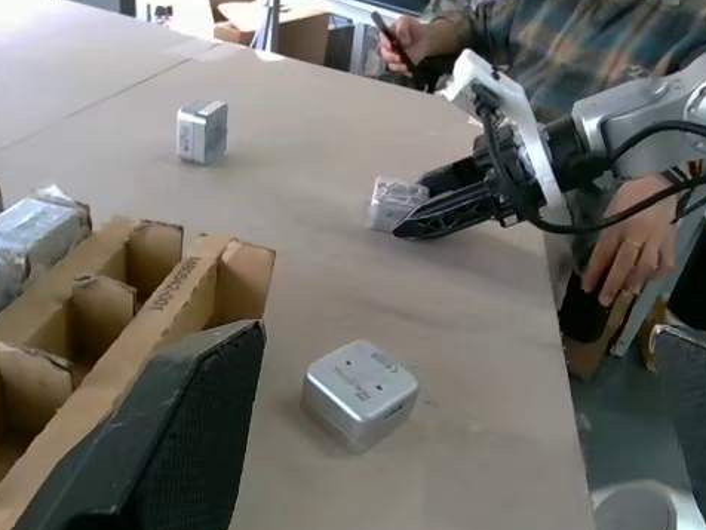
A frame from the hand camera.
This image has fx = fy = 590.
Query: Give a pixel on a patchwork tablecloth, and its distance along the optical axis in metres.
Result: I can't answer that: there isn't a patchwork tablecloth in the photo.
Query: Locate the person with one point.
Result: column 617, row 9
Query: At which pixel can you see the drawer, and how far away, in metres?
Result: No drawer in view, so I can't say.
